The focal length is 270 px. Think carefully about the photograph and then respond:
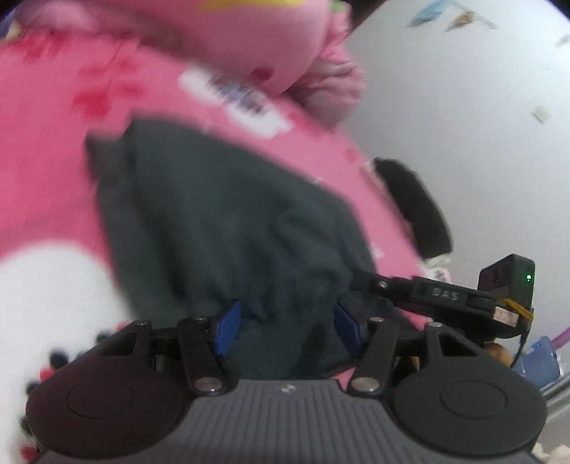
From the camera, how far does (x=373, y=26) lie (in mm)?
1387

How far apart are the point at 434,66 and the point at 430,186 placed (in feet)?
2.58

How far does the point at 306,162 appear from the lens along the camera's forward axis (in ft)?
1.53

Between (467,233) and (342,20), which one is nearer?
(342,20)

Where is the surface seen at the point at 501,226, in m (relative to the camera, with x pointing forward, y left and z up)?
(1.018, -1.098, 0.097)

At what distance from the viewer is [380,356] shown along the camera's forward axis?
0.07 metres

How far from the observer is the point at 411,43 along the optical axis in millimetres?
1227

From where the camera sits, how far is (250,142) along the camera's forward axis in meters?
0.38

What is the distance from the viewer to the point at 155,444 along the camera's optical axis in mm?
37

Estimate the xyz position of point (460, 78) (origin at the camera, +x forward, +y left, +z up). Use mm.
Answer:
(1060, -1011, 964)

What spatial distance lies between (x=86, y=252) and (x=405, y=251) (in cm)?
52.9

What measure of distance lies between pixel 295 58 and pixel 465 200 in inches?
45.64

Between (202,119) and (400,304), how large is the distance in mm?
334

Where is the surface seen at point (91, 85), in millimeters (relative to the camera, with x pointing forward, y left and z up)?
(221, 246, 202)

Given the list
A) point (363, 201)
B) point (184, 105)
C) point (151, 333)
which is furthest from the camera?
point (363, 201)

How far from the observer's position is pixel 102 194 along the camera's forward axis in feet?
0.52

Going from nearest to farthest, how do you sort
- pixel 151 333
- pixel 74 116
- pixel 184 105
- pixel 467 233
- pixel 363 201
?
1. pixel 151 333
2. pixel 74 116
3. pixel 184 105
4. pixel 363 201
5. pixel 467 233

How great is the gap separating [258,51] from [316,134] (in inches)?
10.13

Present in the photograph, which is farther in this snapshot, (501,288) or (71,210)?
(501,288)

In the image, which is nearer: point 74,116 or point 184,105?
point 74,116

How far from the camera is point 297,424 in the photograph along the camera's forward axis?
47 millimetres

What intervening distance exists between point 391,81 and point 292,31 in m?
1.35

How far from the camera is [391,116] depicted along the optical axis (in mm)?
1401
